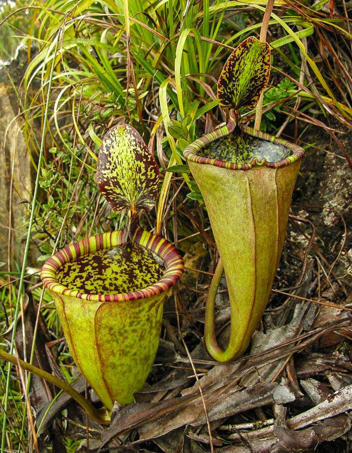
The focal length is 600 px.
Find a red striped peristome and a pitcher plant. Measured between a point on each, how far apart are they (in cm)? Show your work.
Red striped peristome: at (109, 243), depth ≈ 49.8 cm
Pitcher plant: at (244, 197), depth ≈ 42.1 cm
Difference in the image plane ≈ 10.9 cm
Depth difference = 49.8 - 42.1 = 7.7 cm
Straight-line distance = sqrt(difference in the image plane^2 + depth difference^2) = sqrt(10.9^2 + 7.7^2) = 13.3 cm
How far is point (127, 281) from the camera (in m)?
0.512
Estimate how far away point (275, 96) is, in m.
0.541
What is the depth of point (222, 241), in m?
0.448
